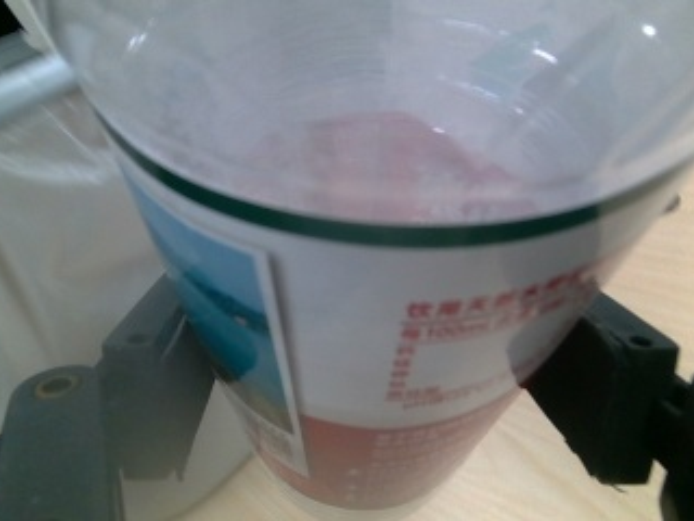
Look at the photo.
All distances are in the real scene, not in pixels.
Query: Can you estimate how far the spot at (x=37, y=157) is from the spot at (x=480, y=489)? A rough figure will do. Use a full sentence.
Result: The spot at (x=480, y=489) and the spot at (x=37, y=157) are 27 centimeters apart.
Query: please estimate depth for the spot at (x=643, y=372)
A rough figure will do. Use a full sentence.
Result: From the lens, the spot at (x=643, y=372) is about 7 centimeters away.
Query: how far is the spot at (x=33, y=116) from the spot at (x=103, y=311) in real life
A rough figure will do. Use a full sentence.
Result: distance from the spot at (x=103, y=311) to the spot at (x=33, y=116) is roughly 7 centimeters
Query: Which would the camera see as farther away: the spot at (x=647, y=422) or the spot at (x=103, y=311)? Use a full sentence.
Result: Between the spot at (x=647, y=422) and the spot at (x=103, y=311), the more distant from the lens is the spot at (x=103, y=311).
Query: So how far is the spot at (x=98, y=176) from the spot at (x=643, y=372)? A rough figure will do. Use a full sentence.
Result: The spot at (x=98, y=176) and the spot at (x=643, y=372) are 17 centimeters apart.
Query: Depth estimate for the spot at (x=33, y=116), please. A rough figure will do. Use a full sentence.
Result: The distance between the lens and the spot at (x=33, y=116) is 15 centimeters.
